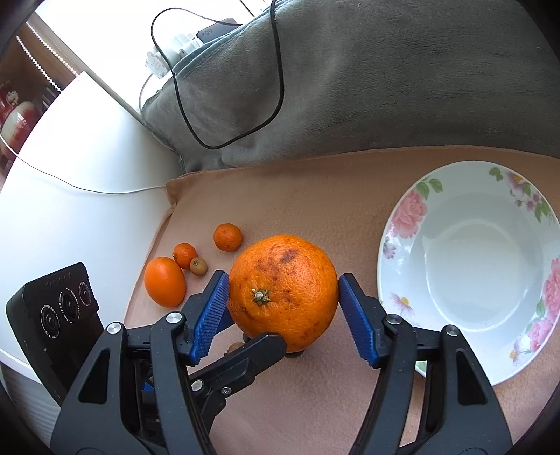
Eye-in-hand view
Looking at the floral bowl at pixel (396, 245) and the large orange at pixel (284, 292), the one further back is the floral bowl.
From where the picture was taken, the peach blanket at pixel (308, 196) is about 10 inches away.
The distance separating the peach blanket at pixel (308, 196) and the floral bowl at pixel (396, 245) is roughly 5 inches.
Straight-line distance, point (334, 345) to the large orange at pixel (284, 292): 4 inches.
From the lens, point (334, 370) is about 6 inches away.
